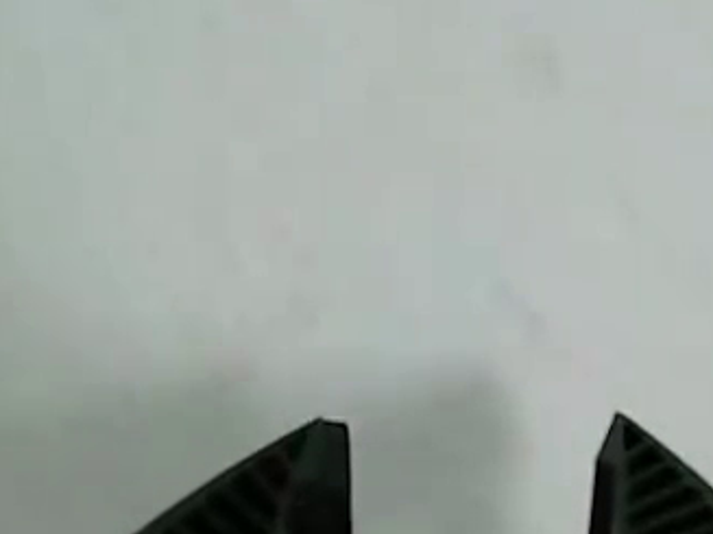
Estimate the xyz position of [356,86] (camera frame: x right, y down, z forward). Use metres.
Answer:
(0.000, -0.031, 0.173)

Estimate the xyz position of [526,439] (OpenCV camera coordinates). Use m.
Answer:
(0.030, 0.030, 0.169)

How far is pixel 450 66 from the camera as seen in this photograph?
174 mm

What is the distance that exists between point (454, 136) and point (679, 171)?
42mm

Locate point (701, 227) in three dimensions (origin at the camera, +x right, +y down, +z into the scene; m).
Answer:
(0.062, -0.007, 0.176)

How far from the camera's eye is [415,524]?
16.7 cm

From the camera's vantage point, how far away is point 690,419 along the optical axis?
0.171 m

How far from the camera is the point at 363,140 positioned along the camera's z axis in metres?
0.172

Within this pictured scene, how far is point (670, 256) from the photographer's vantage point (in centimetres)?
17.4

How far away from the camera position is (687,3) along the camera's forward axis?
18.0 centimetres

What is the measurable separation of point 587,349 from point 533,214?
2.6 centimetres

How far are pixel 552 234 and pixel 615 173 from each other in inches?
0.64

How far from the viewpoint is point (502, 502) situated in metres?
0.167

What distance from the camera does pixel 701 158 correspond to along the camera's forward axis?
0.580ft

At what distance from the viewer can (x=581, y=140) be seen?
6.92 inches
